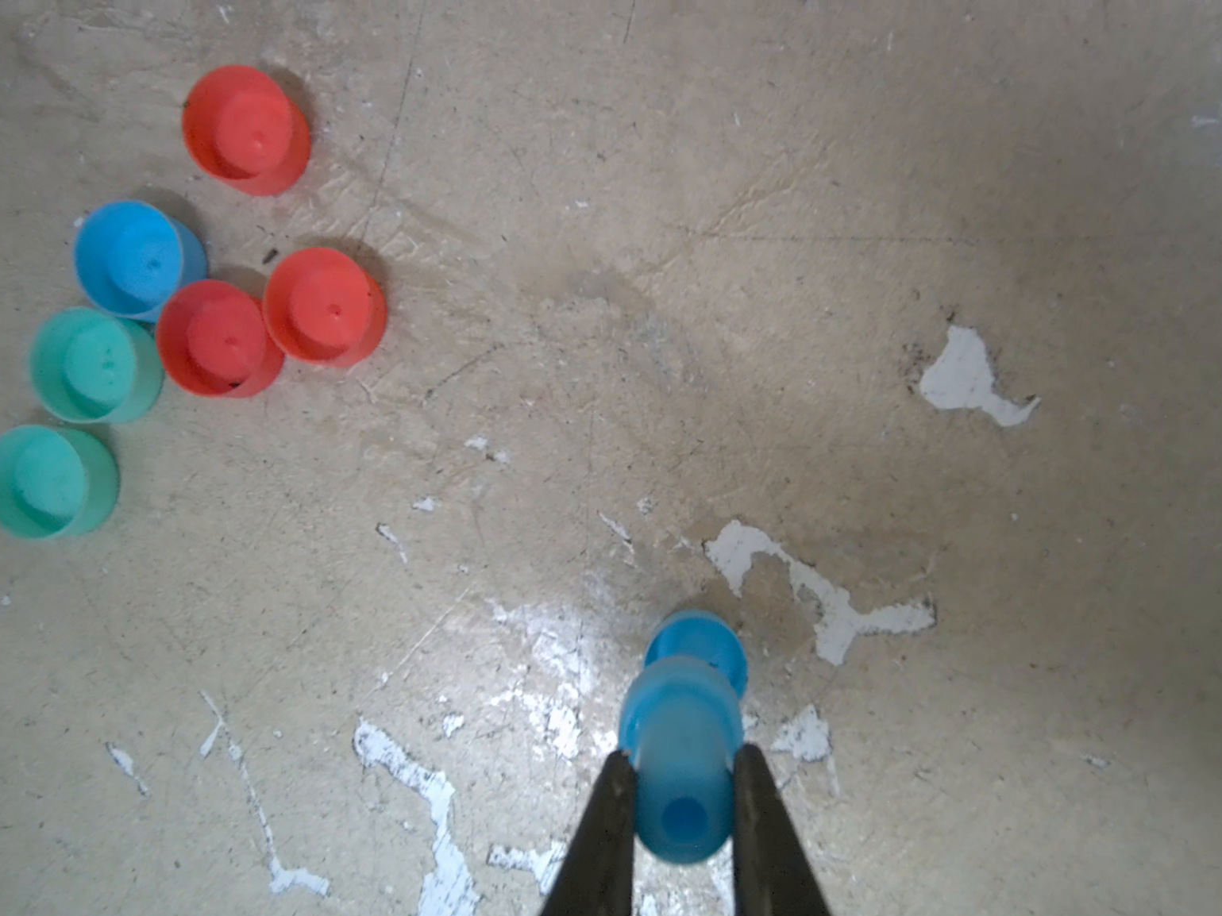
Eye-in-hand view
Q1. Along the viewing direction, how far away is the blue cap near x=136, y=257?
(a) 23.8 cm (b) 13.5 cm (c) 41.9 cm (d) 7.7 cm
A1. (b) 13.5 cm

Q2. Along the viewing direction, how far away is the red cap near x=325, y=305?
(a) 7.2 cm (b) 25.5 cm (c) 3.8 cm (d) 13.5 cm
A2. (d) 13.5 cm

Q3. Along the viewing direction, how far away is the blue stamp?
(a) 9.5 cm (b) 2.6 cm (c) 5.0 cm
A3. (a) 9.5 cm

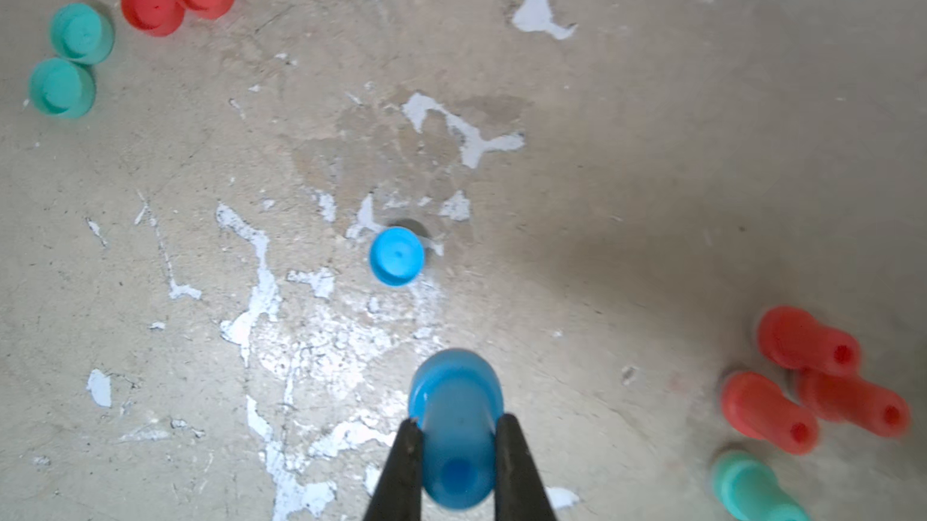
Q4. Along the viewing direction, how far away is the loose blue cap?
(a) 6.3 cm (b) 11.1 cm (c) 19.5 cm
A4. (c) 19.5 cm

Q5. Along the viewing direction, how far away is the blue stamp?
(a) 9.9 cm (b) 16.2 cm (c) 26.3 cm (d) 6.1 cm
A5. (a) 9.9 cm

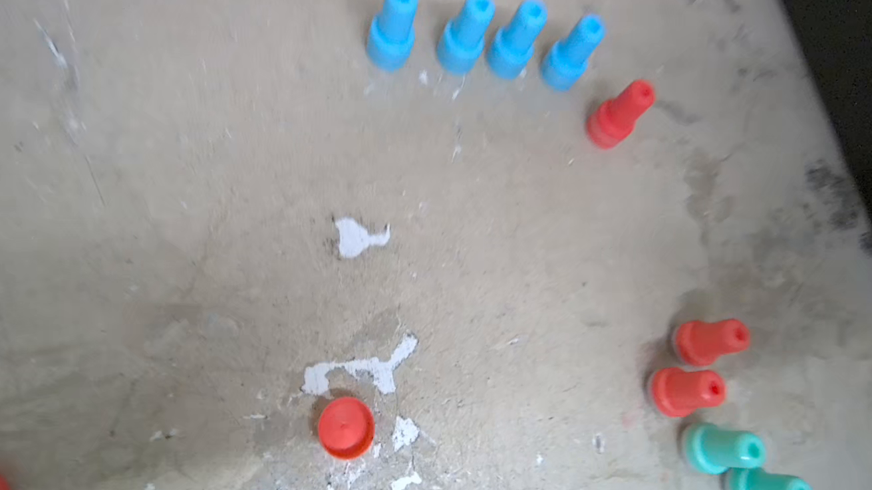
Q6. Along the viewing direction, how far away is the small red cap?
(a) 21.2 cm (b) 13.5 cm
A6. (a) 21.2 cm

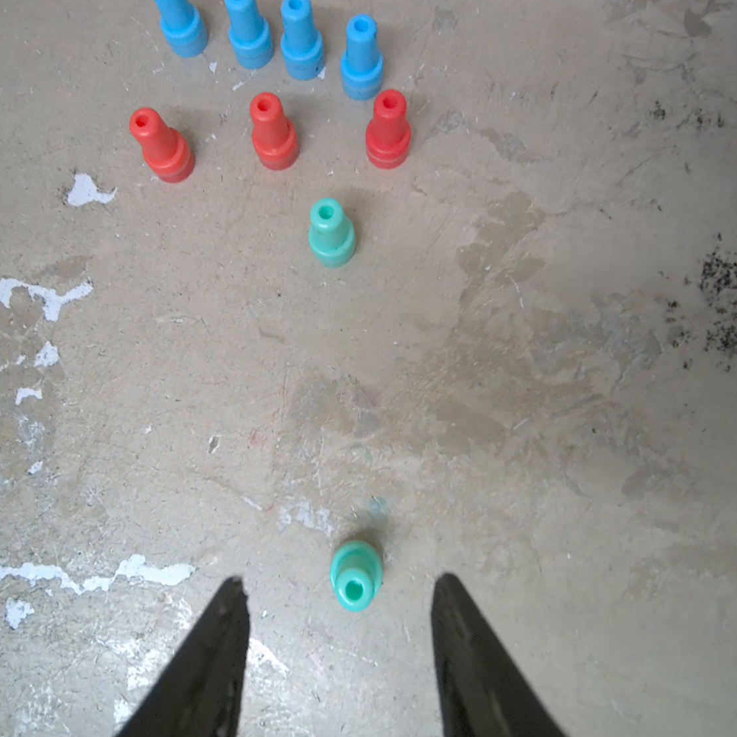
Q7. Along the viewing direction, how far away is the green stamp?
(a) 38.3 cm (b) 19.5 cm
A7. (b) 19.5 cm

